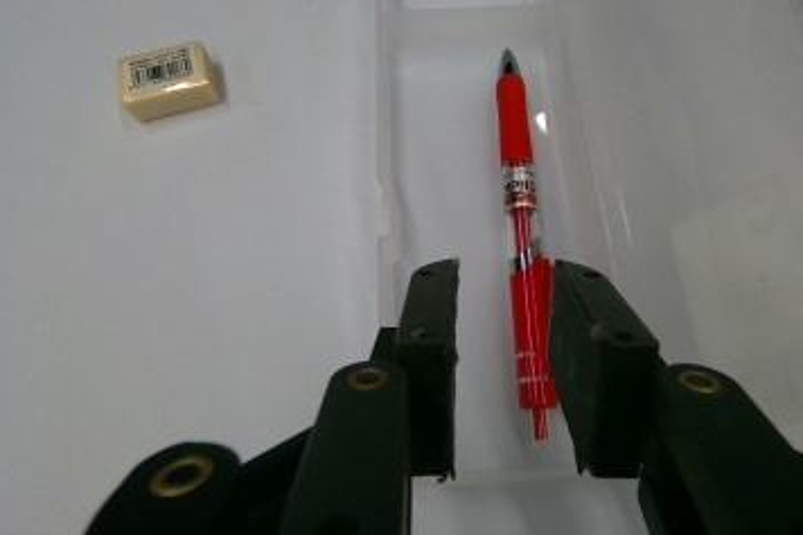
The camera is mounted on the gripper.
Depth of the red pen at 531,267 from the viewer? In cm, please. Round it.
around 16 cm
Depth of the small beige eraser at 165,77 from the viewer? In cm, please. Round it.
around 19 cm
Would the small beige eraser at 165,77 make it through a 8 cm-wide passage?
yep
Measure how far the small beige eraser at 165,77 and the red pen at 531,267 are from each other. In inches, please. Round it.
around 6 in
